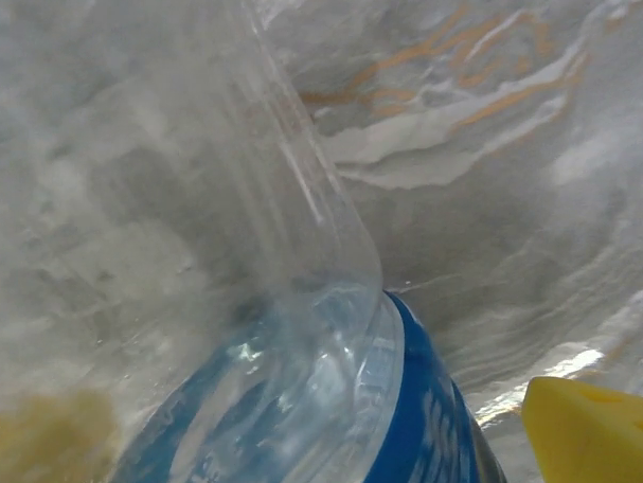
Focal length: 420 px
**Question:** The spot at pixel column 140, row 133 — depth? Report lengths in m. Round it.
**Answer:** I'd say 0.09 metres.

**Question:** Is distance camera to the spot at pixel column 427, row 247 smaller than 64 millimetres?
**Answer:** no

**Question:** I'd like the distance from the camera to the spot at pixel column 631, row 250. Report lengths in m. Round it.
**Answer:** Maybe 0.10 metres.

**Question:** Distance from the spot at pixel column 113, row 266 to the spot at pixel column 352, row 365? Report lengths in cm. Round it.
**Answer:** That's roughly 6 centimetres.

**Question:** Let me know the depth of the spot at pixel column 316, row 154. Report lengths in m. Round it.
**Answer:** Looks like 0.09 metres.

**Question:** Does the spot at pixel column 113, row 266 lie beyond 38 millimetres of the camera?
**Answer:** yes

